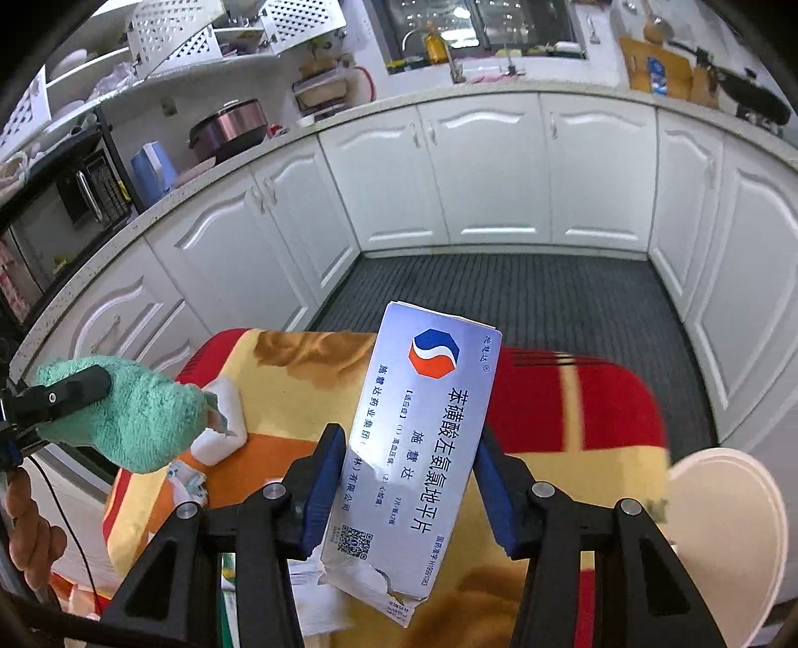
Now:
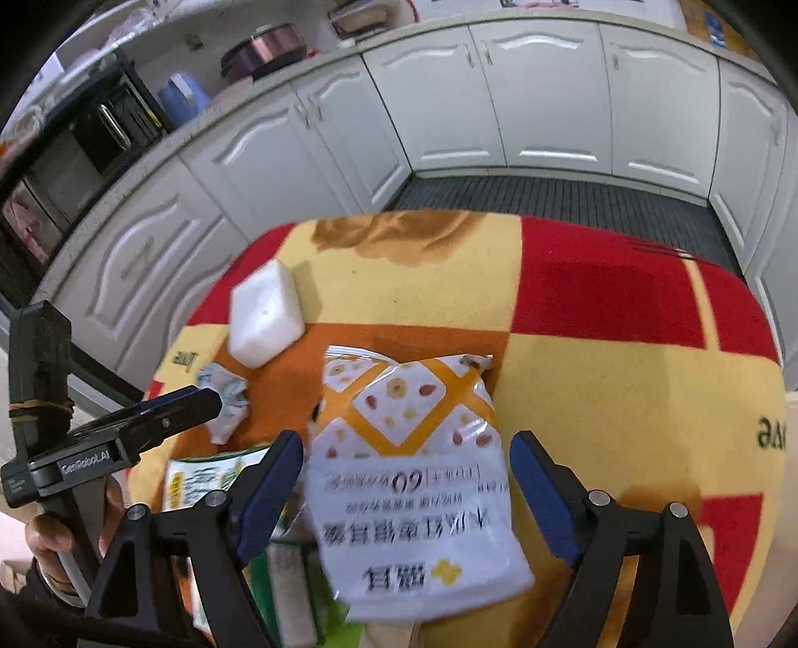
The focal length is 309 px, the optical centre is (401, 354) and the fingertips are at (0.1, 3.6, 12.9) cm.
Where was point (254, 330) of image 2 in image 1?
[208, 433]
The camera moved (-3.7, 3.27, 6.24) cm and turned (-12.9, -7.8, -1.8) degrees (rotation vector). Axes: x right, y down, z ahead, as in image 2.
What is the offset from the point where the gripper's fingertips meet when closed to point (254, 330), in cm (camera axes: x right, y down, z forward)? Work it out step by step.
In image 1: (208, 433)
Lens distortion: too large to triangulate
Depth by eye: about 20.2 cm
Right of the camera: about -10.5 cm
Down from the camera: about -1.7 cm
From the fingertips = (right, down, depth) - fingertips = (-10.5, -1.7, 20.2) - (0.1, 3.6, 12.9) = (-10.6, -5.3, 7.3) cm
Is that point where the fingertips would close? no
